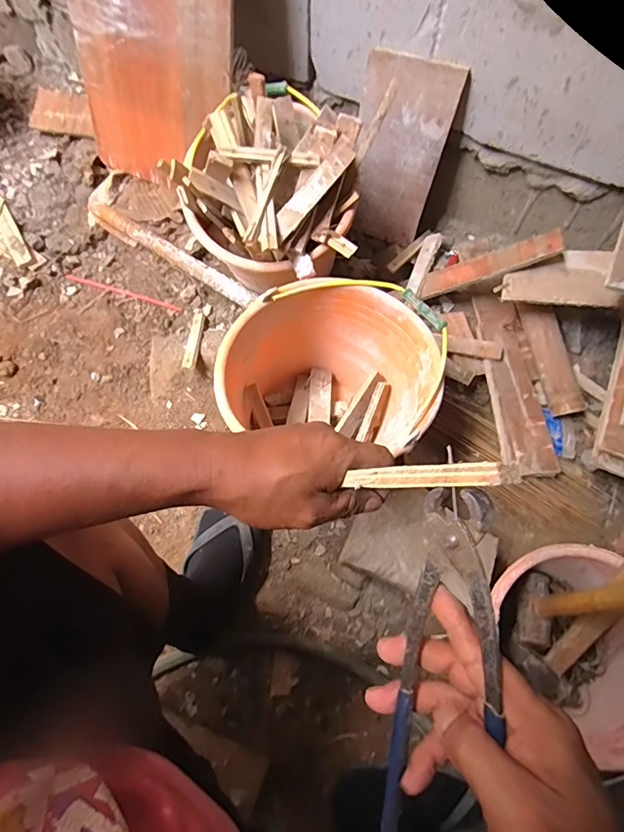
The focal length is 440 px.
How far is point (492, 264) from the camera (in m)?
0.809
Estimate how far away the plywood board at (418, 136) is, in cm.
83.5
